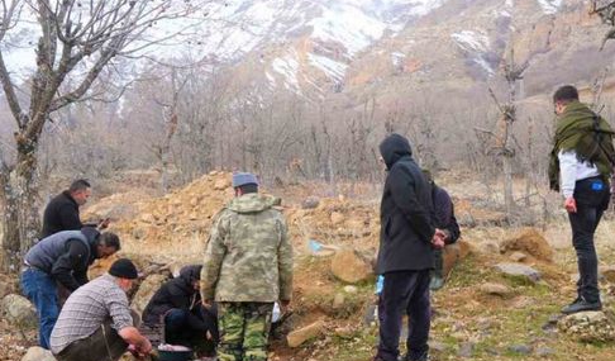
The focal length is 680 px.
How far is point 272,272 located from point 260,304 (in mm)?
289

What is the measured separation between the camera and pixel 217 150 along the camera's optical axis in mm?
49417

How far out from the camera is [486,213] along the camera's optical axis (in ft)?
72.9

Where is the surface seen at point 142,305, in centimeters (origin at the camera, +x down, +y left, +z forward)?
(172, 227, 955)

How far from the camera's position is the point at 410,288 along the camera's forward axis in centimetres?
554

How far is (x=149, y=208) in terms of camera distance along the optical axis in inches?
925

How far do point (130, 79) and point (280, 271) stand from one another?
6057 millimetres

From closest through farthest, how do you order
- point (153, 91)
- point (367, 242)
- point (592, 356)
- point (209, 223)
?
point (592, 356), point (367, 242), point (209, 223), point (153, 91)

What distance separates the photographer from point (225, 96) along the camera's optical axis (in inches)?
1678

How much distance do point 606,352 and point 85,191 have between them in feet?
18.6

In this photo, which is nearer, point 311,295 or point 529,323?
point 529,323

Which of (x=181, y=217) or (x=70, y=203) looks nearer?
(x=70, y=203)

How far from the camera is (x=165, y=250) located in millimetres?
13579

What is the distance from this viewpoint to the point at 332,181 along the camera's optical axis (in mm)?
31938

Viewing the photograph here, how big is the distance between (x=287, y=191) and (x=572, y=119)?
29.0m

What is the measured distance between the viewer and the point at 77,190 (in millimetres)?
7810

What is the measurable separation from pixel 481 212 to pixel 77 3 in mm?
16707

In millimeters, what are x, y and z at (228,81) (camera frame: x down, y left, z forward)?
(-5731, 4571, 39810)

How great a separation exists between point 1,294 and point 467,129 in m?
52.2

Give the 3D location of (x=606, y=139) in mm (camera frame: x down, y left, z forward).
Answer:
(-356, -2630, 5925)

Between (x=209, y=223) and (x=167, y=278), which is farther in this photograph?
(x=209, y=223)

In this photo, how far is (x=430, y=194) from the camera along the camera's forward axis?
569 centimetres

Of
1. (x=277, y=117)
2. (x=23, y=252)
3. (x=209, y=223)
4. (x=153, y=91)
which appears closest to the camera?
(x=23, y=252)
